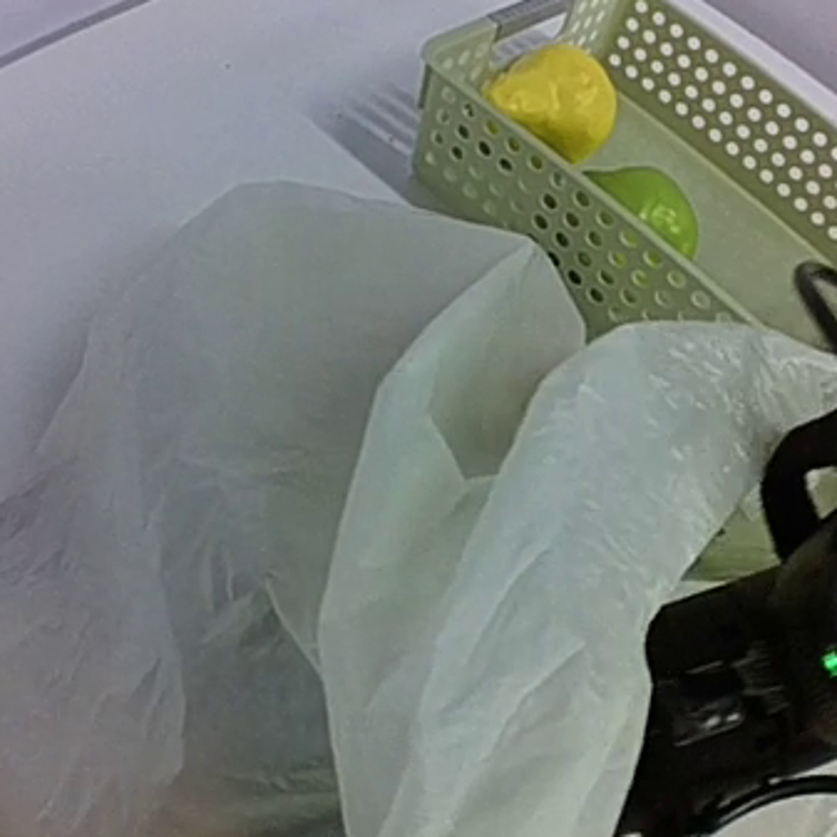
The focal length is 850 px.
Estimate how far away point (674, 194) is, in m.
0.410
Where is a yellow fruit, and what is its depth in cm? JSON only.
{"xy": [560, 93], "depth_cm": 45.1}
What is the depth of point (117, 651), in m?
0.292
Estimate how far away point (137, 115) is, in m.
0.464
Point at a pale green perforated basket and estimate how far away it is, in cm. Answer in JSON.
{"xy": [786, 192], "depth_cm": 52.4}
